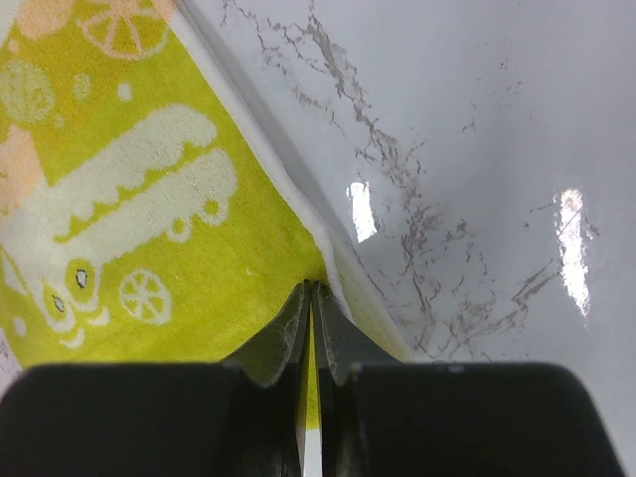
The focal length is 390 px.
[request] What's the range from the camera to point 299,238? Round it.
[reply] Its depth is about 0.14 meters.
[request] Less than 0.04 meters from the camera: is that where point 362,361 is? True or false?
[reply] False.
